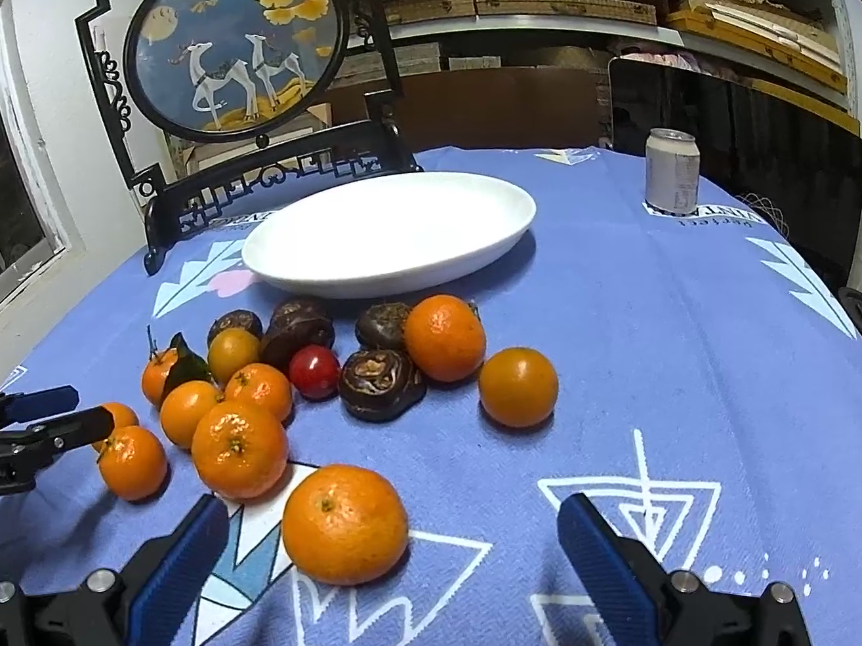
1. Check whether the width of the small red tomato is under 1 cm.
A) No
B) Yes
A
2. Compare the depth of the larger orange mandarin @ (x=240, y=448) and the white oval ceramic plate; which is closer to the camera?
A) the white oval ceramic plate
B) the larger orange mandarin
B
3. From the camera's point of view, is the small red tomato or the orange fruit @ (x=346, y=528) farther away?
A) the small red tomato
B) the orange fruit
A
